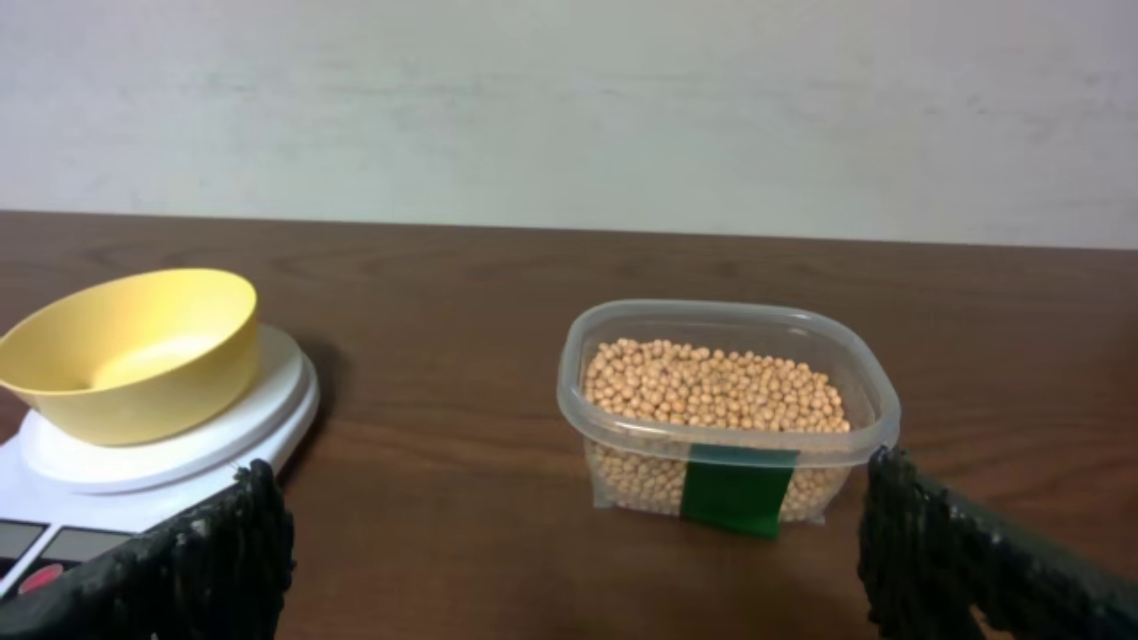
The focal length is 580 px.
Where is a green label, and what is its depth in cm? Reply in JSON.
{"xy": [733, 491], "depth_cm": 27.0}
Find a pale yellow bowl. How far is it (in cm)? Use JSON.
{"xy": [128, 361], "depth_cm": 33.5}
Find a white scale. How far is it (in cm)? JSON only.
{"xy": [89, 495], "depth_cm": 28.3}
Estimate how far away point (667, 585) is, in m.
0.268
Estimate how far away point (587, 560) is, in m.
0.280
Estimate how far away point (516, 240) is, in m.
0.601
